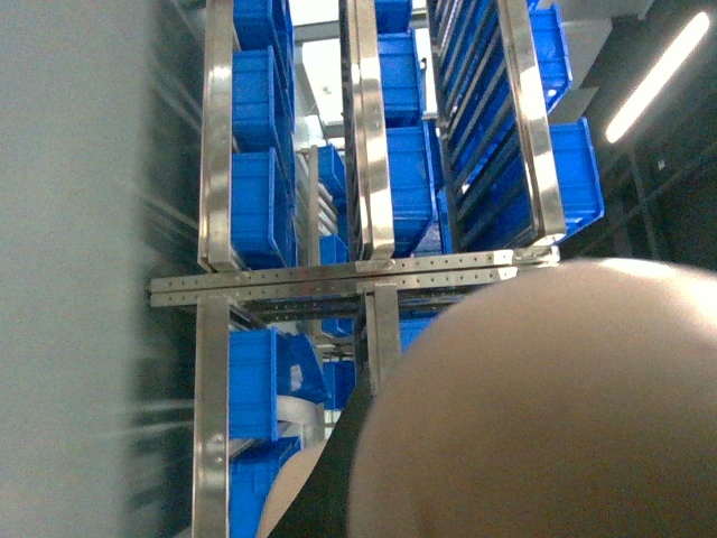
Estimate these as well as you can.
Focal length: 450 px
1. Can you tell how much farther the camera is from the point at (366,73) than from the point at (485,299)?
159 cm
2. Between the point at (522,137) and the point at (485,299), how far is it?
160 cm
3. Compute the depth of the point at (522,137) in camera coordinates.
151 cm
4. Is the distance from the camera to the point at (450,475) greater than the distance to the point at (362,276)? Yes or no?
no
5. Camera distance of the point at (493,268)?
157 cm
